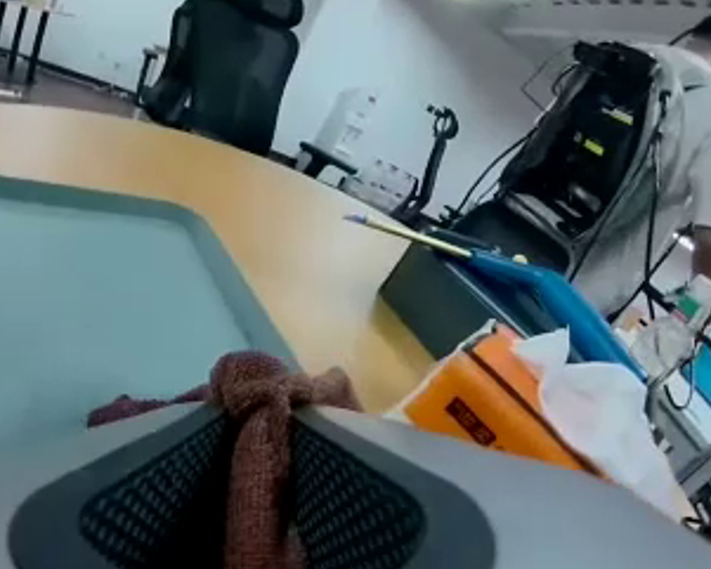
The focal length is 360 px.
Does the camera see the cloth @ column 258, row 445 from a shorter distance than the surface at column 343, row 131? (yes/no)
yes

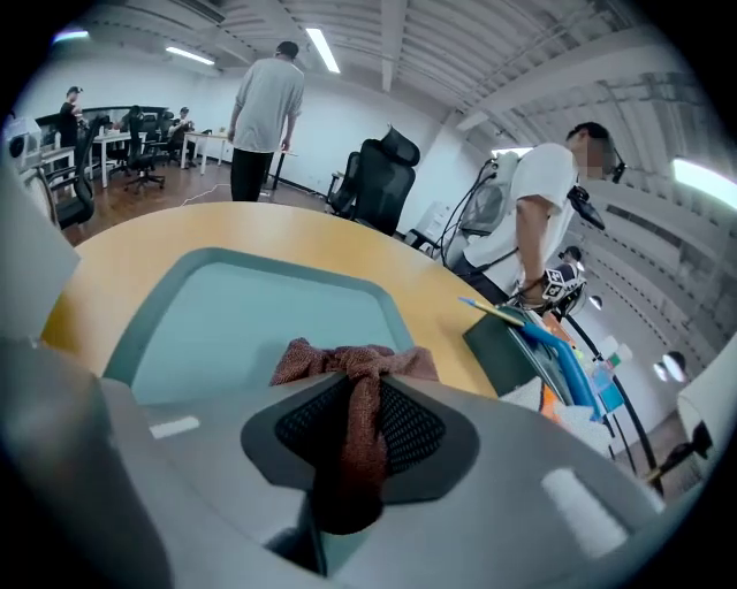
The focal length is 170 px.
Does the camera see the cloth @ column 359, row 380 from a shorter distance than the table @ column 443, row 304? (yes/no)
yes

